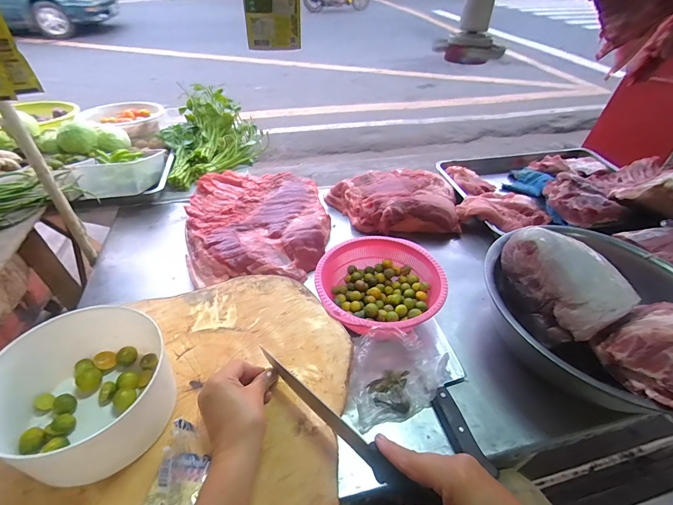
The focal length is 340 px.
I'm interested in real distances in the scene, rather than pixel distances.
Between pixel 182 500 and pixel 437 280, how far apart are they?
1.629ft

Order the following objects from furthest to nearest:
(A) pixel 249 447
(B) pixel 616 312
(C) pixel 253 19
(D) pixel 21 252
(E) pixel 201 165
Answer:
(E) pixel 201 165 > (D) pixel 21 252 > (C) pixel 253 19 > (B) pixel 616 312 > (A) pixel 249 447

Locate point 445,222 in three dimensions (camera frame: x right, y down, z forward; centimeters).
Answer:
(27.5, -7.4, 84.4)

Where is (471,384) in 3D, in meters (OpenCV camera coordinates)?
(0.227, 0.221, 0.563)

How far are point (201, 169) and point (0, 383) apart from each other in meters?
0.724

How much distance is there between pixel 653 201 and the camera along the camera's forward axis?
2.766 feet

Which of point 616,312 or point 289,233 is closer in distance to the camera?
point 616,312

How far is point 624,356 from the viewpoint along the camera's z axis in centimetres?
44.4

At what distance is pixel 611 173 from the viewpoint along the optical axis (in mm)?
1042

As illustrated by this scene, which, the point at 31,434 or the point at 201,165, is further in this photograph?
the point at 201,165

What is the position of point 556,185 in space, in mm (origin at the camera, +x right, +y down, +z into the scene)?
(594, -181, 905)

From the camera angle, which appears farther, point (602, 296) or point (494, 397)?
point (494, 397)

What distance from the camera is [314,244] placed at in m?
0.746

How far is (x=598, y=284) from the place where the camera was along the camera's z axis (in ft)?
1.620

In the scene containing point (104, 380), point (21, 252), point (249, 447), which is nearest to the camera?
point (249, 447)

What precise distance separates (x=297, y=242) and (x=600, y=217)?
757 millimetres

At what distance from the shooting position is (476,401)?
0.545 metres

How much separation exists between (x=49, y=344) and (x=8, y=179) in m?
0.507

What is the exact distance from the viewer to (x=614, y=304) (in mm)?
481

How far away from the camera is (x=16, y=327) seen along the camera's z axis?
47.85 inches

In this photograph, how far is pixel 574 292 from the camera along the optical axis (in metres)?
0.487

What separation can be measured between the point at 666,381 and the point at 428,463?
357 mm

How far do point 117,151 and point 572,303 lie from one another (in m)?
1.110
